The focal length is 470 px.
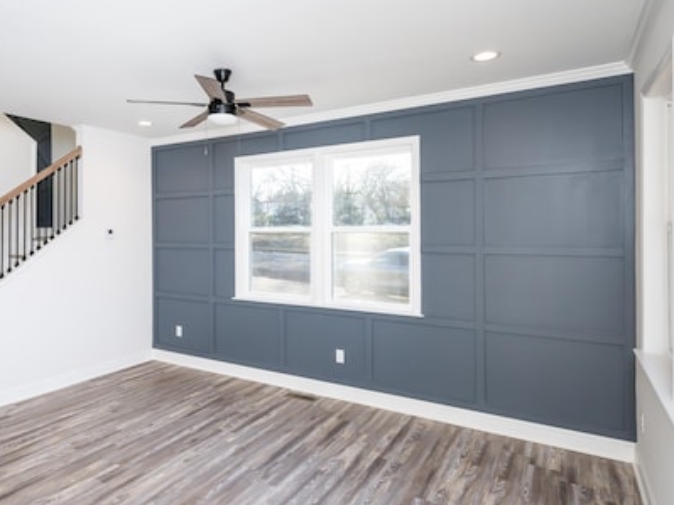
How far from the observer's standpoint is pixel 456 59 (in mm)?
3327

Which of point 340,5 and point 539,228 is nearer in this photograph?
point 340,5

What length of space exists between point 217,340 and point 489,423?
9.33 ft

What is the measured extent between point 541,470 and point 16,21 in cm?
425

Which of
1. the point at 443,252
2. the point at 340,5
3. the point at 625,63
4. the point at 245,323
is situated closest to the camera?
the point at 340,5

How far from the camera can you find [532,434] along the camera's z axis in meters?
3.93

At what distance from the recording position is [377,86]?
3.87 meters

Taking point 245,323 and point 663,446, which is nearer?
point 663,446

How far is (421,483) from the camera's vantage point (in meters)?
3.17

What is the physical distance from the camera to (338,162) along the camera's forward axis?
4697 millimetres

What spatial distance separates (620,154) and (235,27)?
2.77 metres

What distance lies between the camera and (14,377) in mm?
4124

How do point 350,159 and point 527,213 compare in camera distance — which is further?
point 350,159

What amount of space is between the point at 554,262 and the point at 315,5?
2588 mm

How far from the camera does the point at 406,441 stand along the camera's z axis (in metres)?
3.78

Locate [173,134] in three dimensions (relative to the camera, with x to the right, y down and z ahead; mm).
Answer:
(-1948, -1400, 5281)

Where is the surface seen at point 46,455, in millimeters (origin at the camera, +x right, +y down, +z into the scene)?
(-2094, 1459, 3161)

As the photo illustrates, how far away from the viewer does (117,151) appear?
5.12 m

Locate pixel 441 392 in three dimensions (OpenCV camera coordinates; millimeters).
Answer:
(839, 1175, 4241)

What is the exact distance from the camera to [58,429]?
358 cm

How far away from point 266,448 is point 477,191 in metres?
2.60

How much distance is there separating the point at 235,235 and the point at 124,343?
6.15ft

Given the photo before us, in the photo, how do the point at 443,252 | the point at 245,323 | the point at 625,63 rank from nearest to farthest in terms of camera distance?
1. the point at 625,63
2. the point at 443,252
3. the point at 245,323
